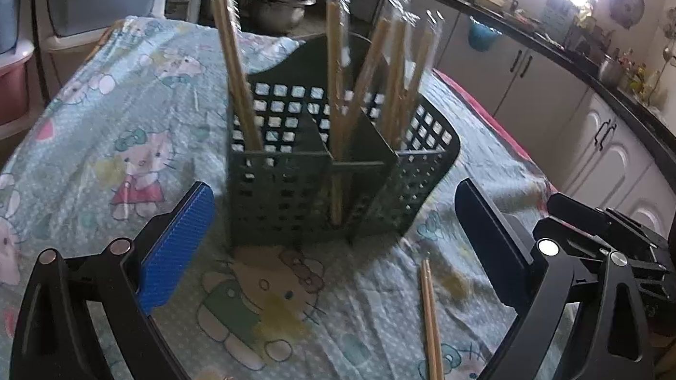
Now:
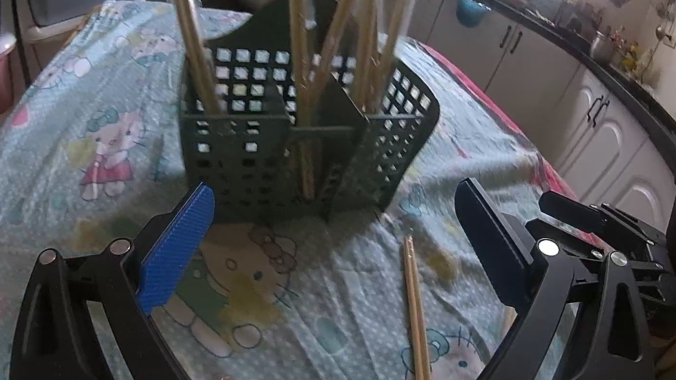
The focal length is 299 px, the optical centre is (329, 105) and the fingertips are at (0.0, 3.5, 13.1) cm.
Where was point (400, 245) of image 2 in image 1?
[418, 267]
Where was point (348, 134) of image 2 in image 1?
[378, 168]
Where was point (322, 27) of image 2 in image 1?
[355, 66]
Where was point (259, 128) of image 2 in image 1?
[299, 163]
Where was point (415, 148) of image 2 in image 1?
[436, 179]
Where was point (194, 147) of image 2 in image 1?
[238, 179]
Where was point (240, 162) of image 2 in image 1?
[279, 192]
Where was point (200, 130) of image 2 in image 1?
[246, 164]
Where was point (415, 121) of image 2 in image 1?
[438, 155]
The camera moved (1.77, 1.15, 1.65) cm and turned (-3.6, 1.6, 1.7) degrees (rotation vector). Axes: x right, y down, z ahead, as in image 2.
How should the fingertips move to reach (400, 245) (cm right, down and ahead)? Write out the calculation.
In image 1: (418, 267)
Lens distortion: too large to triangulate
Estimated depth ≈ 22.9 cm
Right of the camera ≈ 6.0 cm
Down from the camera ≈ 11.9 cm
From the fingertips = (right, down, depth) − fingertips = (6.0, 11.9, 22.9) − (0.0, 3.5, 13.1) = (6.0, 8.4, 9.8) cm
Between the fingers? no
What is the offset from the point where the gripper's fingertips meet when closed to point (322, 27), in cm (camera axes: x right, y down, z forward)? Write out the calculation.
In image 1: (355, 66)
Lens distortion: small
With the camera's turn undone = (355, 66) rotated by (3.6, -1.6, -1.7) degrees = (345, 46)
Shift in x = 345 − 322 = 23 px
Pixels from centre = 345 − 329 = 16 px
Depth = (focal length × move right − pixels from centre × move ahead) ÷ shift = (299 × 1.77 − 16 × 1.65) ÷ 23 = (529.23 − 26.4) ÷ 23 = 502.83 ÷ 23 = 21.9 cm
Right of the camera ≈ -0.6 cm
Down from the camera ≈ -5.9 cm
From the fingertips = (right, down, depth) − fingertips = (-0.6, -5.9, 21.9) − (0.0, 3.5, 13.1) = (-0.6, -9.4, 8.8) cm
Between the fingers? no
